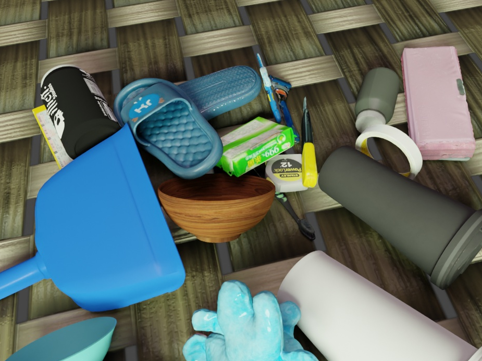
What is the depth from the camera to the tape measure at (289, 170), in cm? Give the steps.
Edges: (265, 173), (302, 173)
Physical size across the view ≈ 5.2 cm
Apparent size = 302 − 265 = 37 px
Focal length ≈ 480 px
Depth = focal length × physical size / apparent size = 480 × 5.2 / 37 = 67.5 cm
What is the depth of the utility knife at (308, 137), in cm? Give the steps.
Edges: (305, 97), (307, 187)
Physical size across the view ≈ 13.4 cm
Apparent size = √((307 − 305)² + (187 − 97)²) = 90 px
Depth = focal length × physical size / apparent size = 480 × 13.4 / 90 = 71.5 cm
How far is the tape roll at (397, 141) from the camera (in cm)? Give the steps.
Edges: (361, 132), (422, 165)
Physical size across the view ≈ 9.5 cm
Apparent size = √((422 − 361)² + (165 − 132)²) = 69 px
Depth = focal length × physical size / apparent size = 480 × 9.5 / 69 = 66.1 cm
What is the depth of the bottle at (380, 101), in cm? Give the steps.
Edges: (377, 67), (361, 132)
Physical size across the view ≈ 10.5 cm
Apparent size = √((377 − 361)² + (132 − 67)²) = 67 px
Depth = focal length × physical size / apparent size = 480 × 10.5 / 67 = 75.2 cm
